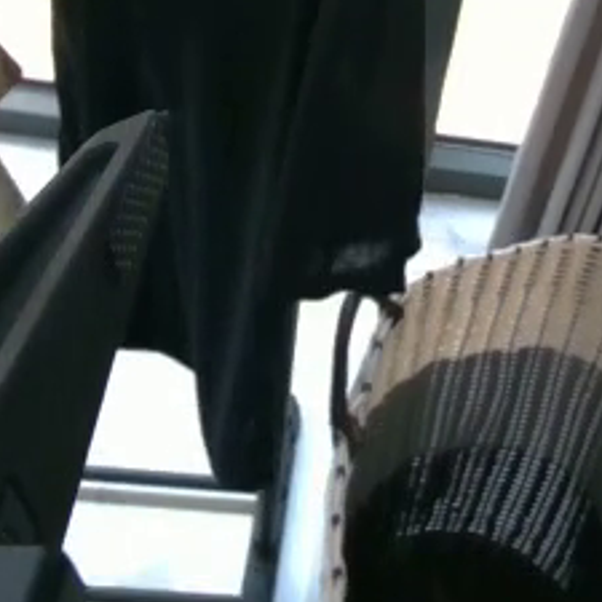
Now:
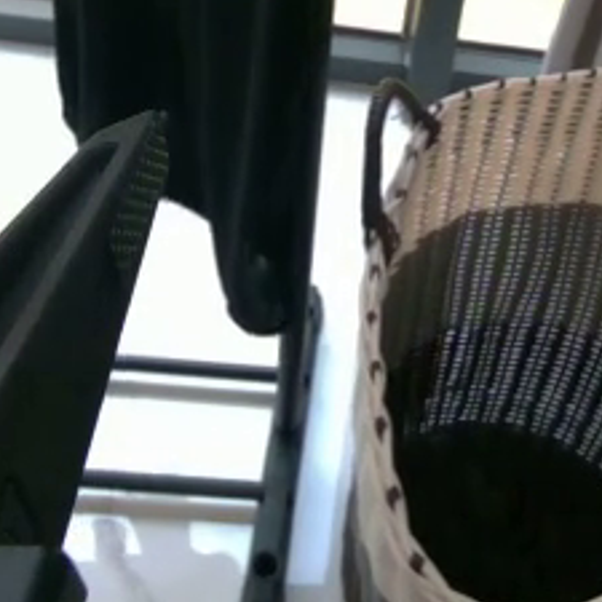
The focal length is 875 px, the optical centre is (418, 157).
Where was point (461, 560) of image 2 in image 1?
out of view
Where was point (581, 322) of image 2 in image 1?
[537, 447]
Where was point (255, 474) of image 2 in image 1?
[235, 589]
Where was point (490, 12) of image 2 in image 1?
[473, 77]
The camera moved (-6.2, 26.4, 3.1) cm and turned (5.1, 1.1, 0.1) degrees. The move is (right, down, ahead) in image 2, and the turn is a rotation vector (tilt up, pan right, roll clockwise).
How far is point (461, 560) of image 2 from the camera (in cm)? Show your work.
Same point in image 1: out of view, so can't triangulate
Depth by eye ≈ 94.6 cm
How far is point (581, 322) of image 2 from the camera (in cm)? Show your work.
Same point in image 1: (537, 447)
Lens distortion: small
Without the rotation = (537, 447) rotated by (-5.1, -1.1, -0.1) degrees = (524, 535)
Shift in y = 535 - 322 = 213 px
Pixels from centre = 535 - 157 = 378 px
Depth = (focal length × move down - pixels from centre × move ahead) / shift = (875 × 26.4 - 378 × 3.1) / 213 = (23100 - 1171.8) / 213 = 21928.2 / 213 = 102.9 cm
